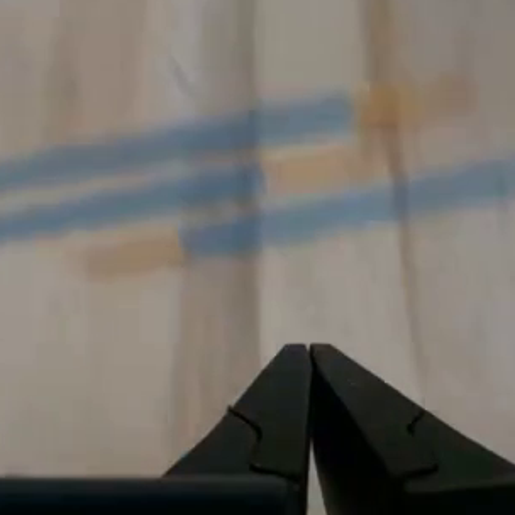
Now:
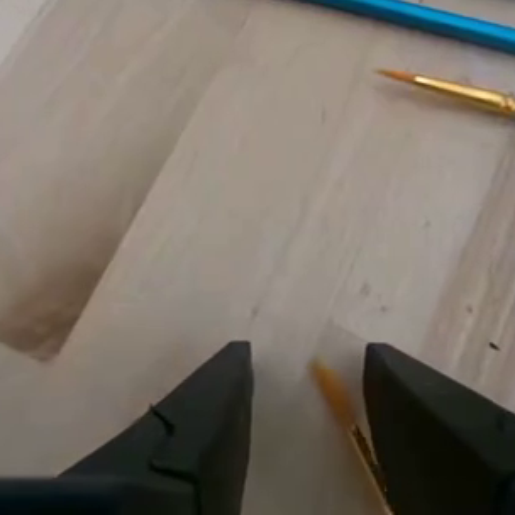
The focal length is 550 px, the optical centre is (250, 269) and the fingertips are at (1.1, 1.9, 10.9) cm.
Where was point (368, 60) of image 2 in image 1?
[73, 256]
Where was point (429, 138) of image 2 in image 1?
[131, 293]
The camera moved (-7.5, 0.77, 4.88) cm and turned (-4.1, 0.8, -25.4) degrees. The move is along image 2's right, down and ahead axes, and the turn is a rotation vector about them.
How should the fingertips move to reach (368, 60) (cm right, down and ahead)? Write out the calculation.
Match in image 1: (73, 256)
Lens distortion: small
With the camera's turn undone = (73, 256) rotated by (4.1, -0.8, 25.4) degrees = (95, 140)
Shift in x = 95 − 368 = -273 px
Pixels from centre = 95 − 250 = -155 px
Depth = (focal length × move right − pixels from centre × move ahead) / shift = (550 × (-7.5) − (-155) × 4.88) / (-273) = (-4125 − (-756.4)) / (-273) = -3368.6 / (-273) = 12.3 cm
Right of the camera = (x − centre x) × depth / focal length = (368 − 250) × 12.3 / 550 = 2.6 cm
Down from the camera = (y − centre y) × depth / focal length = (60 − 269) × 12.3 / 550 = -4.7 cm
From the fingertips = (right, down, depth) − fingertips = (2.6, -4.7, 12.3) − (1.1, 1.9, 10.9) = (1.5, -6.6, 1.4) cm
Would closing now pinch that exact spot? no
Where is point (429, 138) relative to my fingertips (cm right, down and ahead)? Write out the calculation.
Match in image 1: (131, 293)
Lens distortion: small
With the camera's turn undone = (131, 293) rotated by (4.1, -0.8, 25.4) degrees = (133, 200)
Shift in x = 133 − 429 = -296 px
Pixels from centre = 133 − 250 = -117 px
Depth = (focal length × move right − pixels from centre × move ahead) / shift = (550 × (-7.5) − (-117) × 4.88) / (-296) = (-4125 − (-570.96)) / (-296) = -3554.04 / (-296) = 12.0 cm
Right of the camera = (x − centre x) × depth / focal length = (429 − 250) × 12.0 / 550 = 3.9 cm
Down from the camera = (y − centre y) × depth / focal length = (138 − 269) × 12.0 / 550 = -2.9 cm
From the fingertips = (right, down, depth) − fingertips = (3.9, -2.9, 12.0) − (1.1, 1.9, 10.9) = (2.8, -4.8, 1.1) cm
Would closing now pinch that exact spot? no
